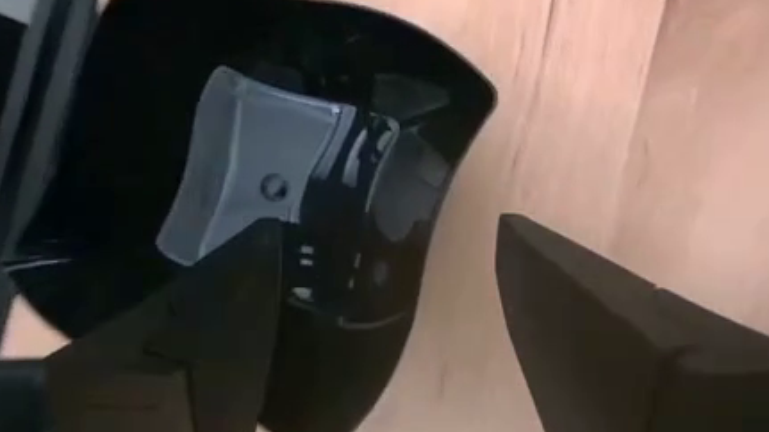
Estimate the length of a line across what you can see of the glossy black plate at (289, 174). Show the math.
Real span ~ 8.8 cm
Edge pixels: (66, 126), (424, 265)
Span in pixels = sqrt((424 - 66)**2 + (265 - 126)**2) = 384 px
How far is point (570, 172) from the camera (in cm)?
14.1
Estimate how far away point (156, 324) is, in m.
0.064
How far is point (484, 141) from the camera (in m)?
0.146
